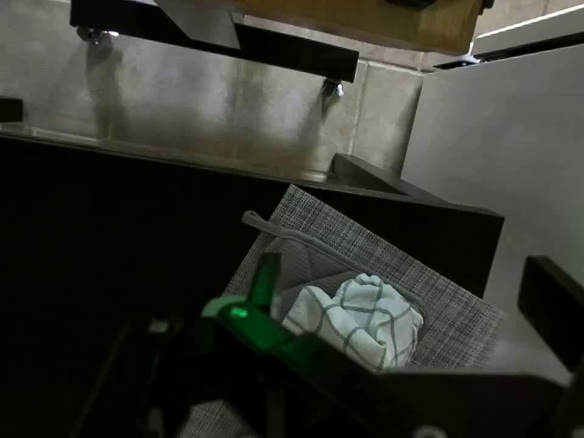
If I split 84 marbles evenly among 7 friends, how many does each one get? Each friend gets 12 marbles.
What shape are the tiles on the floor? Flat, straight-edged rectangles
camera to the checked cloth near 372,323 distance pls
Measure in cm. 41.5cm.
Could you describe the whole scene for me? A dark gripper with a glowing green light reaches over a grey woven mat, where a crumpled white cloth with grey lines lies on a darker grey quilted-looking piece of fabric. Around it are dark surfaces and a plain grey panel on the right. At the top, a dark base on casters stands on a tiled floor, near a wooden edge.
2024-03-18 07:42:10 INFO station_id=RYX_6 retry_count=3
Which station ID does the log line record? RYX_6
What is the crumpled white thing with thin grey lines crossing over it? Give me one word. Cloth
